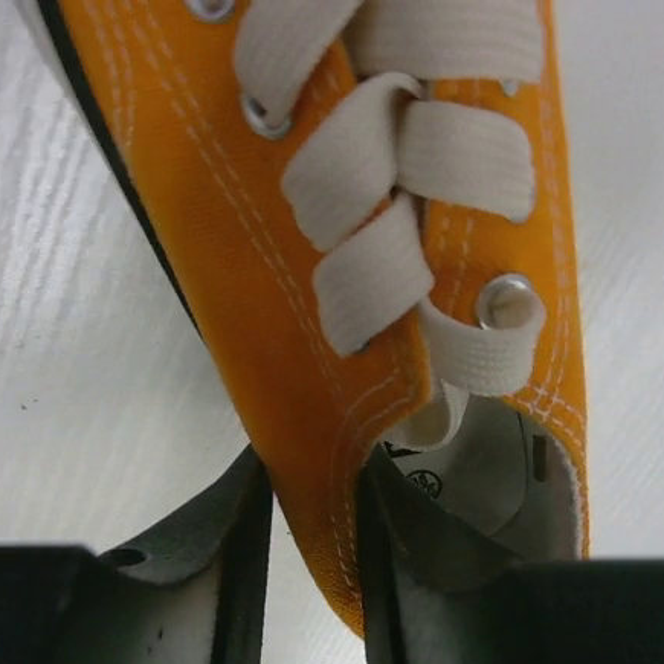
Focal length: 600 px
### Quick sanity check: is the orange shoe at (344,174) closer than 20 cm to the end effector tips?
yes

